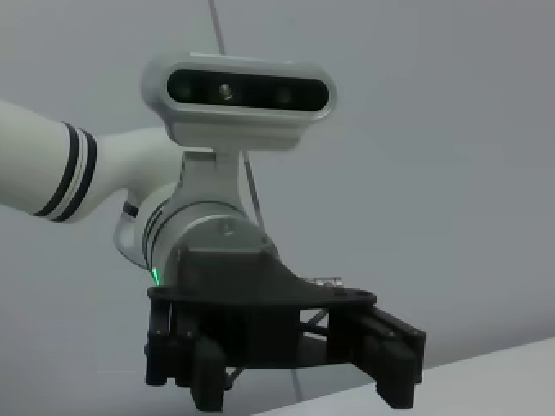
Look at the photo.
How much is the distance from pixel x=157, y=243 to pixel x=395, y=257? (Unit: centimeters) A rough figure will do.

42 cm.

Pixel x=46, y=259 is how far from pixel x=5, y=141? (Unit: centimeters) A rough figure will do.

35 cm.

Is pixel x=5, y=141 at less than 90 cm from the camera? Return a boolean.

True

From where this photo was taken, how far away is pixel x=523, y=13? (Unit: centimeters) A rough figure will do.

93 cm.

